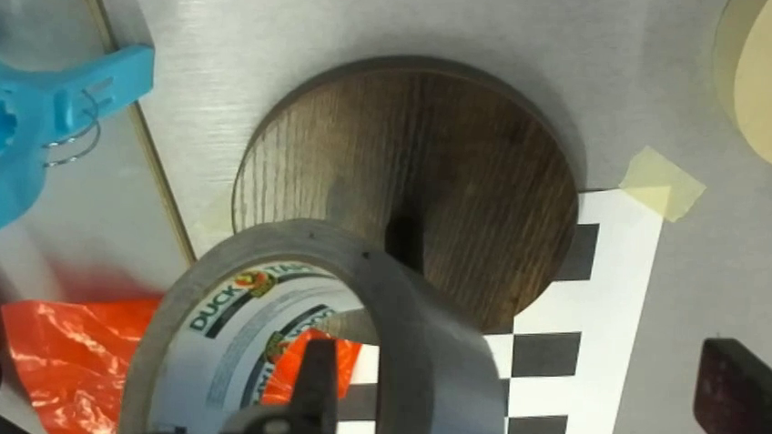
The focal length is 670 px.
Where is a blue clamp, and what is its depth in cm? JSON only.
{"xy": [15, 113], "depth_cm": 23.1}
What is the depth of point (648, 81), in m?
0.293
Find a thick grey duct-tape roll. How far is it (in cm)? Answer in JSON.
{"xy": [238, 302], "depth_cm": 20.7}
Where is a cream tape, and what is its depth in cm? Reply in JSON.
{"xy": [659, 184], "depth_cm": 32.8}
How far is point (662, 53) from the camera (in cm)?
28.5
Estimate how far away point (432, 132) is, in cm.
29.9
